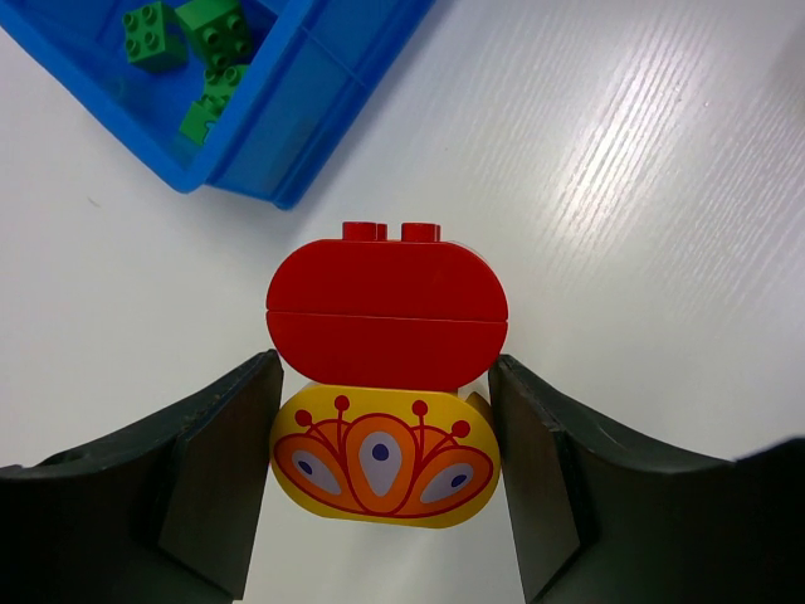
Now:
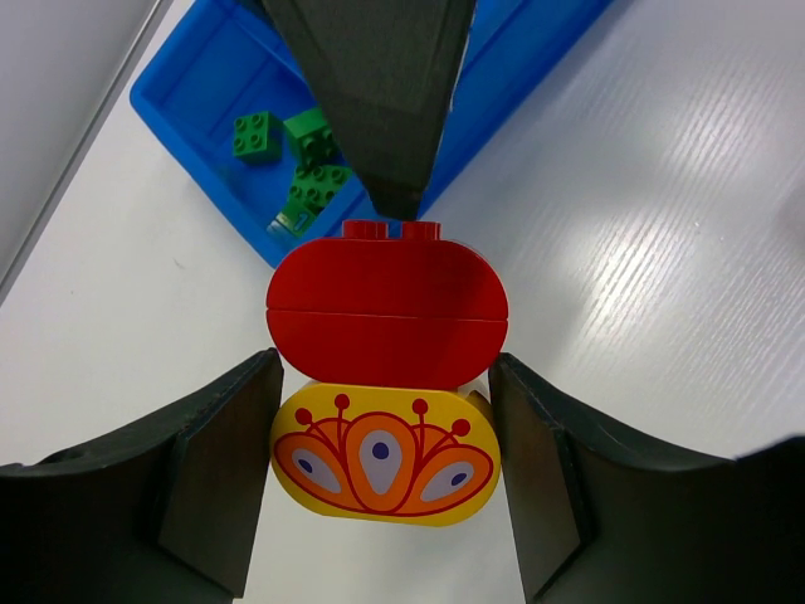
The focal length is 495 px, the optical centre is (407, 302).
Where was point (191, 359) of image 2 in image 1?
[124, 307]
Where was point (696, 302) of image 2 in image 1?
[677, 184]
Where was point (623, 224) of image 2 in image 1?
[591, 98]
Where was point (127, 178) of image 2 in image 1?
[16, 104]
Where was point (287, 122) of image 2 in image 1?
[179, 11]
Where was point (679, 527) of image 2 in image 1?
on the gripper
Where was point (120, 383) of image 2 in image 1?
[52, 341]
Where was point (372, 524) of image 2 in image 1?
hidden
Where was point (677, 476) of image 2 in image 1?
on the gripper
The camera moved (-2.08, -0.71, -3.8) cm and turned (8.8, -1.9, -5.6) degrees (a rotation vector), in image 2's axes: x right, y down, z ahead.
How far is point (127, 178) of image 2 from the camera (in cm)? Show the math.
In image 1: (16, 104)
Lens distortion: small
Without the rotation = (16, 104) rotated by (-8.8, 1.9, 5.6) degrees = (77, 158)
Shift in x = 77 − 127 = -50 px
Pixels from centre = 77 − 407 = -330 px
Depth = (focal length × move right − pixels from centre × move ahead) ÷ shift = (495 × (-2.08) − (-330) × (-3.8)) ÷ (-50) = (-1029.6 − 1254) ÷ (-50) = -2283.6 ÷ (-50) = 45.7 cm
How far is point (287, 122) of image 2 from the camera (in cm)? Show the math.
In image 1: (179, 11)
Lens distortion: small
Without the rotation = (179, 11) rotated by (-8.8, 1.9, 5.6) degrees = (238, 91)
Shift in x = 238 − 287 = -49 px
Pixels from centre = 238 − 407 = -169 px
Depth = (focal length × move right − pixels from centre × move ahead) ÷ shift = (495 × (-2.08) − (-169) × (-3.8)) ÷ (-49) = (-1029.6 − 642.2) ÷ (-49) = -1671.8 ÷ (-49) = 34.1 cm
